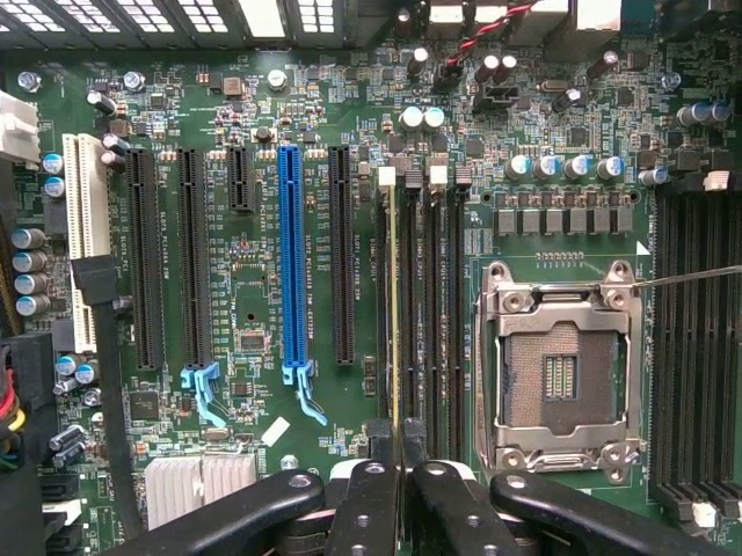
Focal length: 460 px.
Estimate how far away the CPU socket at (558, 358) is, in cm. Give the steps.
Physical size ≈ 8.3 cm
Edge pixels: (558, 284), (560, 471)
Apparent size = √((560 - 558)² + (471 - 284)²) = 187 px
Distance = focal length · physical size / apparent size = 460 · 8.3 / 187 = 20.4 cm
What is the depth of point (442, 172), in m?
0.177
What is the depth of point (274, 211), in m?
0.193
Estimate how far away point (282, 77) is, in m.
0.188
